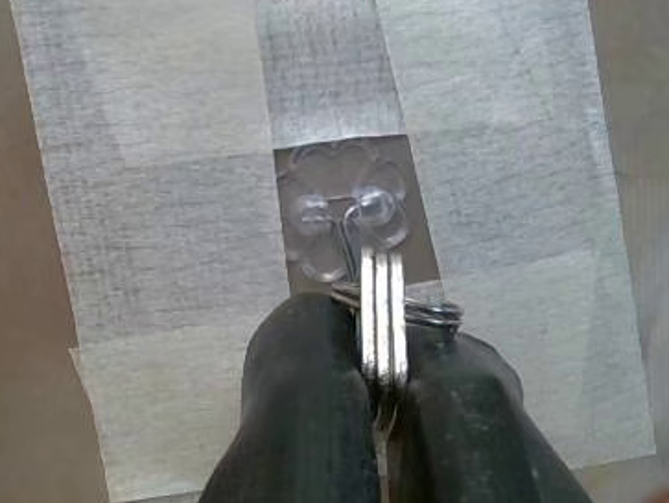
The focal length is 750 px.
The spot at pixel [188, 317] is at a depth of 4.8 inches.
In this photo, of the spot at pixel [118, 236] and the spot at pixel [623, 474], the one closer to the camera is the spot at pixel [118, 236].
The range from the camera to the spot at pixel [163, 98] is 4.5 inches.
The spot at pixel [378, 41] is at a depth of 4.7 inches.
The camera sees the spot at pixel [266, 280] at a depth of 4.8 inches.
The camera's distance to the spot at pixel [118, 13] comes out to 4.4 inches.
